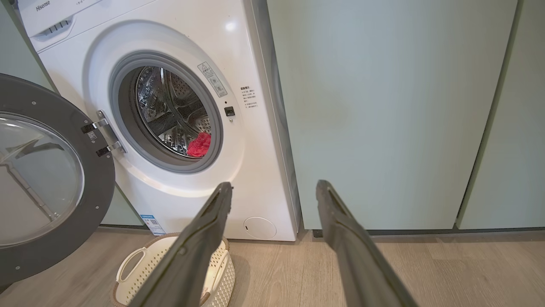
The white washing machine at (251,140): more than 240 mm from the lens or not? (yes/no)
yes
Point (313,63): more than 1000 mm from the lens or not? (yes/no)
no
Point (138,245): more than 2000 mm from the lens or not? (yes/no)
no
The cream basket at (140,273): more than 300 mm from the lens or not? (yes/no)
yes
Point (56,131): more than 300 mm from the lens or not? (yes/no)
yes
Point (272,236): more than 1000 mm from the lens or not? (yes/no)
no
